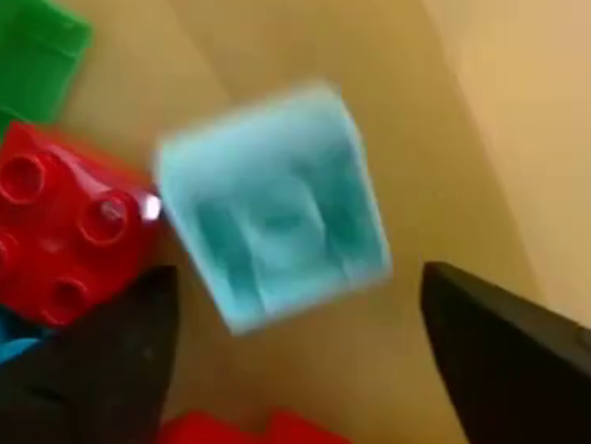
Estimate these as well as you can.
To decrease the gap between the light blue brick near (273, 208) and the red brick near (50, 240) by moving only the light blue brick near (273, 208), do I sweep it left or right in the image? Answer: left
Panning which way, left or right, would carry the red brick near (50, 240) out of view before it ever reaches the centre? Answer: right
